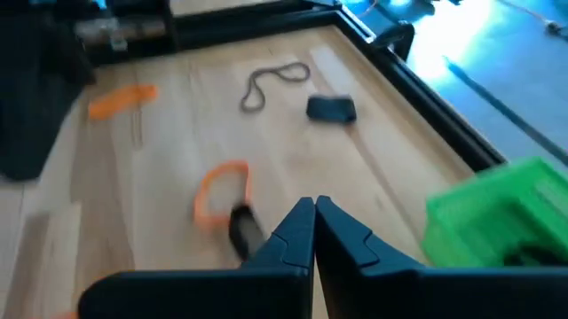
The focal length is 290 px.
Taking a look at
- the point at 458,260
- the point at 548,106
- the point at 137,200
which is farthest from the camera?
the point at 548,106

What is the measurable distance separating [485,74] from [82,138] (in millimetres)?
2190

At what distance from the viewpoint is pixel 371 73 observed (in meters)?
0.385

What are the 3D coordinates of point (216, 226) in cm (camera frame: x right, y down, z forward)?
(-6.2, 5.7, 24.6)

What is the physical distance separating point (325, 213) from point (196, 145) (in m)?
0.245

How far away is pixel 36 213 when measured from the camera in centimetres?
25.2

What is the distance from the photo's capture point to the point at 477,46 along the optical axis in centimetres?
205.0

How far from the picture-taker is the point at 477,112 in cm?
161.5

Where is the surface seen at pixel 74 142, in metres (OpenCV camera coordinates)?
(-0.230, -0.019, 0.306)

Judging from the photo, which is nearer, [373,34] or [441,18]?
[373,34]

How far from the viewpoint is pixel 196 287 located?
3.4 cm

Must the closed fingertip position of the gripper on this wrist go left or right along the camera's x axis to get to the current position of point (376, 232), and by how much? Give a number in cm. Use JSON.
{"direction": "right", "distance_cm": 6.3}

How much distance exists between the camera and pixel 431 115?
31.9 centimetres

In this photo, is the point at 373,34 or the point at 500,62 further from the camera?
the point at 500,62

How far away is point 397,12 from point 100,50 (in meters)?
2.544

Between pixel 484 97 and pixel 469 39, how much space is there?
69.1cm

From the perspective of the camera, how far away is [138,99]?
1.144ft

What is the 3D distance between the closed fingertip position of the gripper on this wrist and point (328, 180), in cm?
17.0

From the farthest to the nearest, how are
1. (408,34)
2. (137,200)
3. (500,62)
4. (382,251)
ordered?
(500,62)
(408,34)
(137,200)
(382,251)

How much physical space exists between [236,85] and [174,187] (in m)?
0.160

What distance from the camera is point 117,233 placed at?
0.793 feet

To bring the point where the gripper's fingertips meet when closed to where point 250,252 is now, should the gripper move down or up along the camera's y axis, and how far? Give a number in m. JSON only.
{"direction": "down", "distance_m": 0.052}

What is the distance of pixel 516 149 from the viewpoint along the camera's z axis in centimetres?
144.2

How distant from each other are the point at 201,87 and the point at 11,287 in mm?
259

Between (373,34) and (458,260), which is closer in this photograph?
(458,260)

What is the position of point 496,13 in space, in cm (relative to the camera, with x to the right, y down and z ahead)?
(170.3, -120.4, 235.1)

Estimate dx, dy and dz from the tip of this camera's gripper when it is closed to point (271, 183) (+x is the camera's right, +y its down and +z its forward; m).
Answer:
(-0.028, 0.004, 0.165)
